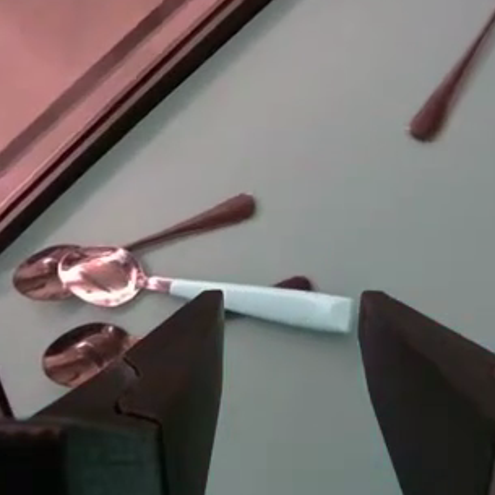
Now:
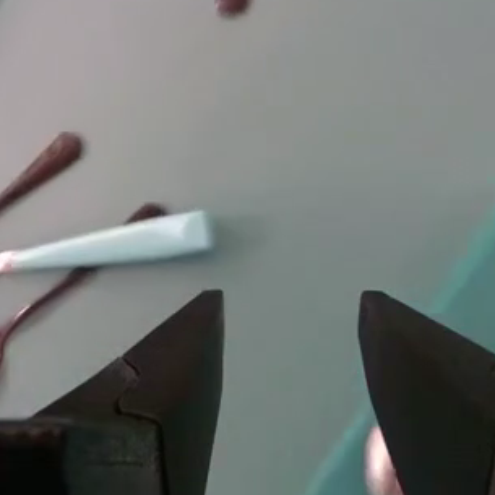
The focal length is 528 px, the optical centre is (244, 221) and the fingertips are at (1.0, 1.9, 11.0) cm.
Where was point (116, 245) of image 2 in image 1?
[261, 302]
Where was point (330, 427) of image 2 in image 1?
out of view
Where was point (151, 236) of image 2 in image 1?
[298, 305]
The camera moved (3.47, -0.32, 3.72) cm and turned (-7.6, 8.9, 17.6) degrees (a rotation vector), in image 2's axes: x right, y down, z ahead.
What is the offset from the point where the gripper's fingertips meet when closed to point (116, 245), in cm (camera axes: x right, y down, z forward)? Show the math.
In image 1: (261, 302)
Lens distortion: small
Without the rotation = (261, 302) rotated by (7.6, -8.9, -17.6) degrees = (193, 236)
Parallax in x = 193 - 116 = 77 px
Pixels from centre = 193 - 244 = -51 px
Depth = (focal length · move right - pixels from centre · move ahead) / parallax = (528 · 3.47 - (-51) · 3.72) / 77 = (1832.16 - (-189.72)) / 77 = 2021.88 / 77 = 26.3 cm
Right of the camera = (x - centre x) · depth / focal length = (116 - 244) · 26.3 / 528 = -6.4 cm
Down from the camera = (y - centre y) · depth / focal length = (245 - 221) · 26.3 / 528 = 1.2 cm
Offset = (right, down, depth) - fingertips = (-6.4, 1.2, 26.3) - (1.0, 1.9, 11.0) = (-7.4, -0.7, 15.3) cm
Between the fingers? no
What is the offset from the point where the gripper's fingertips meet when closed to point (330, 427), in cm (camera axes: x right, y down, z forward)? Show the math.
In image 1: out of view, so can't triangulate
Depth ≈ 23.0 cm
Right of the camera = (x - centre x) · depth / focal length = (330 - 244) · 23.0 / 528 = 3.7 cm
Down from the camera = (y - centre y) · depth / focal length = (427 - 221) · 23.0 / 528 = 9.0 cm
Offset = (right, down, depth) - fingertips = (3.7, 9.0, 23.0) - (1.0, 1.9, 11.0) = (2.7, 7.1, 12.0) cm
Between the fingers? no
